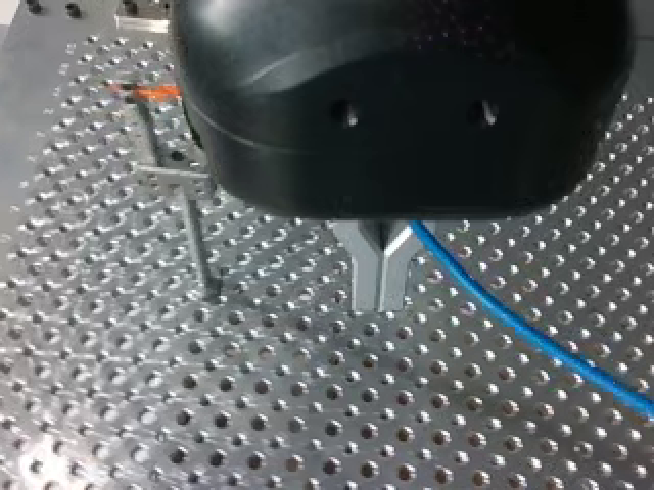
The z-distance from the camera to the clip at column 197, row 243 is 32.6 centimetres.
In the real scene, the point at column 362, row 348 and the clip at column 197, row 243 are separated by 11.4 centimetres, point to point.
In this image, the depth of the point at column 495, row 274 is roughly 39.2 centimetres.
